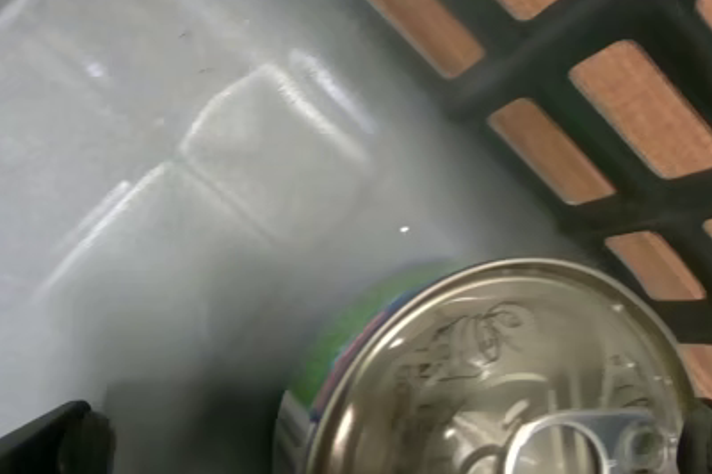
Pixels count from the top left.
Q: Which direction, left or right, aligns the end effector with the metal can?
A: Right
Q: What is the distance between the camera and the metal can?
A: 91 mm
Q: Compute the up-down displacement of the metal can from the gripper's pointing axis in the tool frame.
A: 7 mm up
